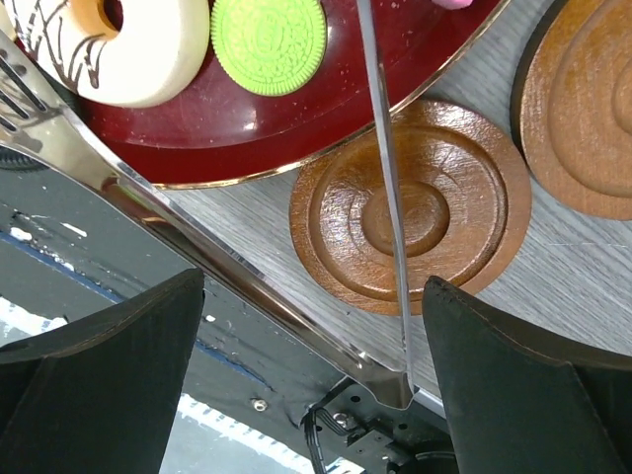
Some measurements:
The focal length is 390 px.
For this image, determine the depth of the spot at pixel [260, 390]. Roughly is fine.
Around 25cm
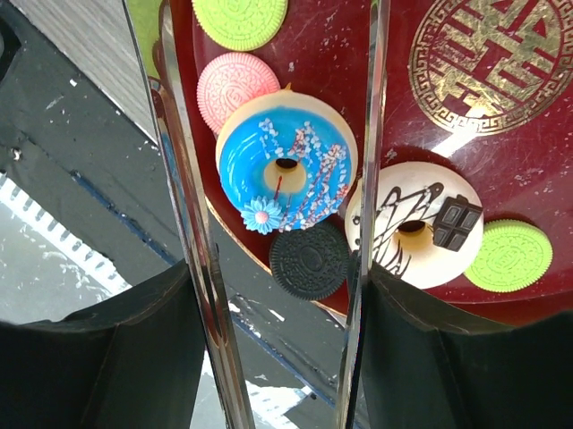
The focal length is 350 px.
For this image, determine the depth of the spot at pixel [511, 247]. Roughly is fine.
Around 18cm
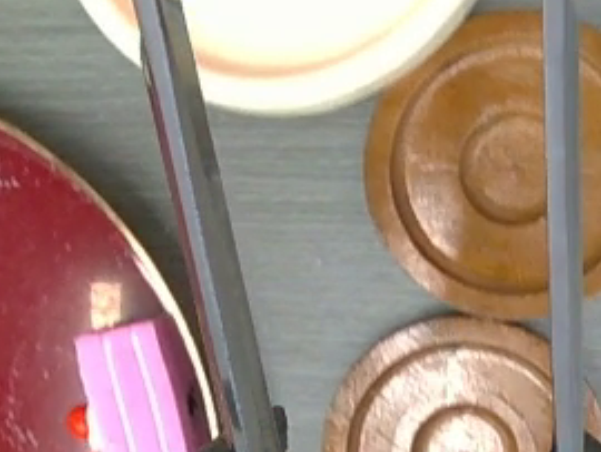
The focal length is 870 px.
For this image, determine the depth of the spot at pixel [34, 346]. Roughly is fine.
Around 36cm
